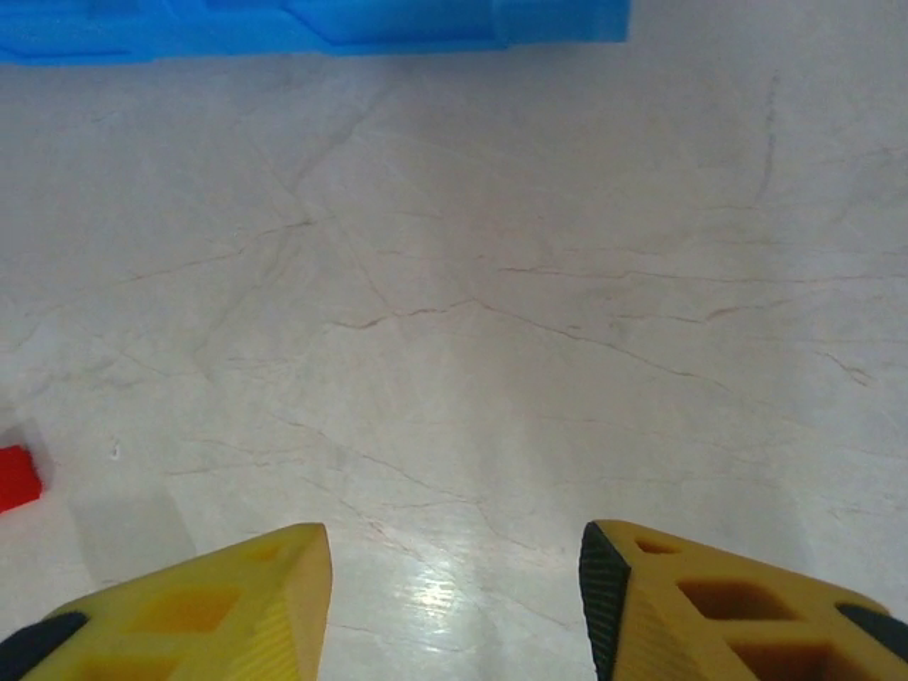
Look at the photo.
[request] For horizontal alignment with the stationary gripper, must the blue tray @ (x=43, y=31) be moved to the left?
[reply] No.
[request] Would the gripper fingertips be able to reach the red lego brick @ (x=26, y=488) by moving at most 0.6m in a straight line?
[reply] Yes.
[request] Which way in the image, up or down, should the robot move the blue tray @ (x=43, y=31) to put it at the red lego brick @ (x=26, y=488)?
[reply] down
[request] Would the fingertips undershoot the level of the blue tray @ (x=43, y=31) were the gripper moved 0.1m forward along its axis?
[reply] Yes.
